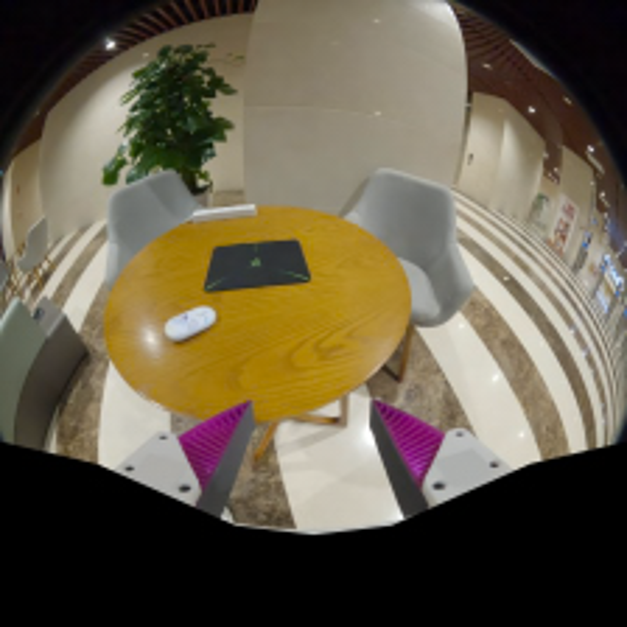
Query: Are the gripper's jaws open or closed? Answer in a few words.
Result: They are open.
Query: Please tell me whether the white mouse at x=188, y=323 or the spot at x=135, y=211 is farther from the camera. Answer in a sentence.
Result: Of the white mouse at x=188, y=323 and the spot at x=135, y=211, the one with the larger depth is the spot at x=135, y=211.
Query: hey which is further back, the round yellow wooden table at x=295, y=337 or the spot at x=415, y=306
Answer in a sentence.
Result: Of the round yellow wooden table at x=295, y=337 and the spot at x=415, y=306, the more distant from the viewpoint is the spot at x=415, y=306.
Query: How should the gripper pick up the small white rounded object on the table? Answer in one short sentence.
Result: Grip it gently across its narrow sides and lift it straight up.
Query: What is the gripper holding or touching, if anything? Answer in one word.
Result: Nothing
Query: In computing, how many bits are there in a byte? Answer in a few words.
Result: Eight bits
